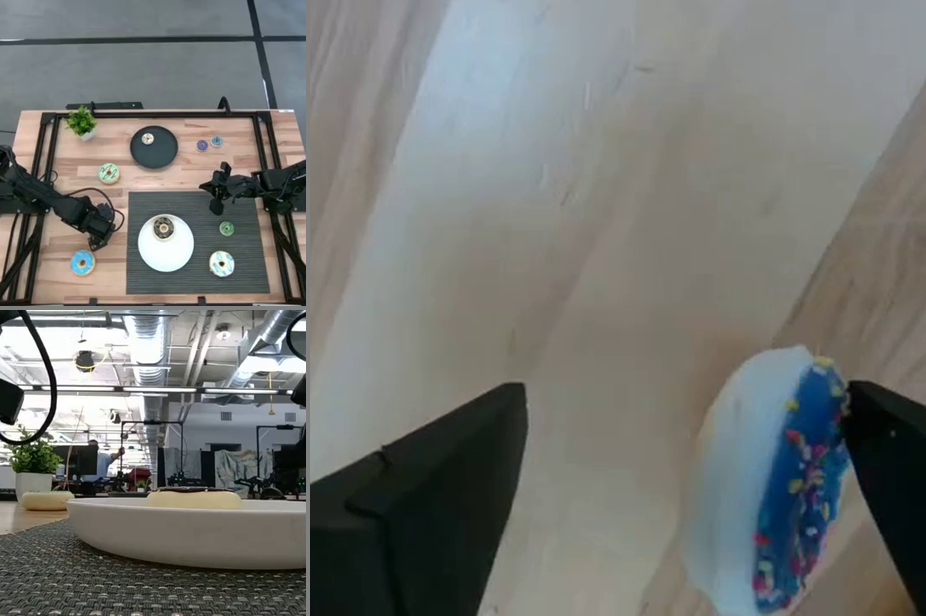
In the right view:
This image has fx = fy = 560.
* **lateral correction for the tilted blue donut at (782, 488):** 1.6 centimeters right.
